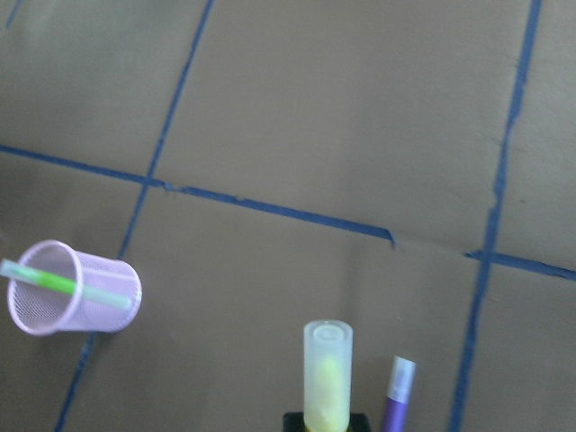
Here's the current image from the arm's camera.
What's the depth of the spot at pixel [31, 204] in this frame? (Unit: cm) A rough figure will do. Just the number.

58

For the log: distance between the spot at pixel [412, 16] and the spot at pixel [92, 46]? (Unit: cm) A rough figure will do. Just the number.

47

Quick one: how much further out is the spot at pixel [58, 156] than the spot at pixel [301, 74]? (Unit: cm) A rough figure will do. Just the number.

9

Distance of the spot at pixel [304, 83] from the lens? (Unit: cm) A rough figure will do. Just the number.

49

